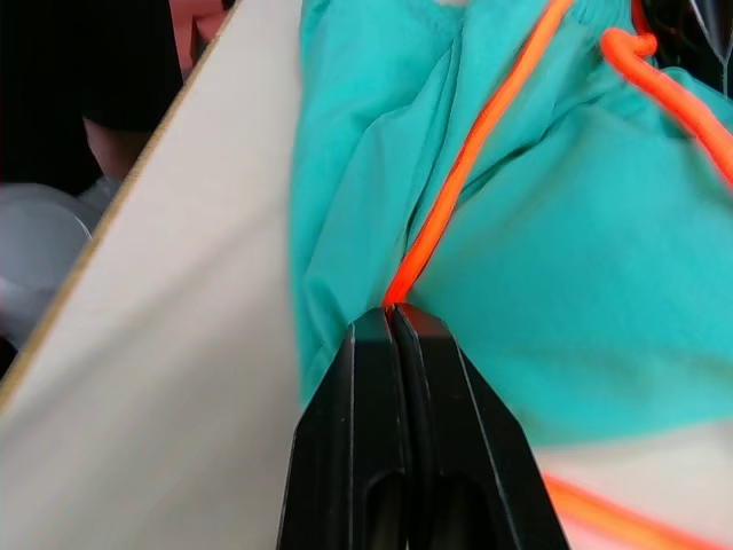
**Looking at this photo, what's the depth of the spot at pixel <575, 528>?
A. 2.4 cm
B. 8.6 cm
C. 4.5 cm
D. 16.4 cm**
B

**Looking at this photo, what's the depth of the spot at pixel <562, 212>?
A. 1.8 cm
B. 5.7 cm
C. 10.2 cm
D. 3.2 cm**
C

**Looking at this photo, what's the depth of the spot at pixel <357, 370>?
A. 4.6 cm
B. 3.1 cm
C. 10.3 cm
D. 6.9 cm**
D

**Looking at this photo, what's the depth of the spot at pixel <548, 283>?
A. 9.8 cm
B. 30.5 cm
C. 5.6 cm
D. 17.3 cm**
A

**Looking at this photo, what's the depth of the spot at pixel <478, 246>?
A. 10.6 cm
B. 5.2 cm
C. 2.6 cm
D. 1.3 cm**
A

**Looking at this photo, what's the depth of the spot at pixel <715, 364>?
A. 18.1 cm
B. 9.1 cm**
B

